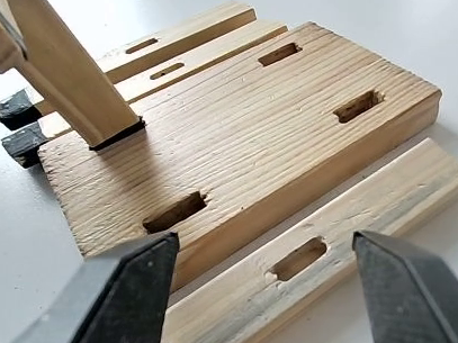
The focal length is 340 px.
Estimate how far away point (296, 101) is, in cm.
20.6
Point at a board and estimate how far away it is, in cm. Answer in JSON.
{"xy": [258, 134], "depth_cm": 19.3}
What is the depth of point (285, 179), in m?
0.171
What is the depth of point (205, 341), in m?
0.133
